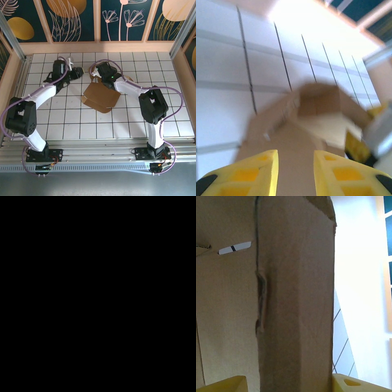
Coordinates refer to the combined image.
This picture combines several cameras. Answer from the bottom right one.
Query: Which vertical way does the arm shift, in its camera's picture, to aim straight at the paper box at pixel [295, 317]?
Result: Up
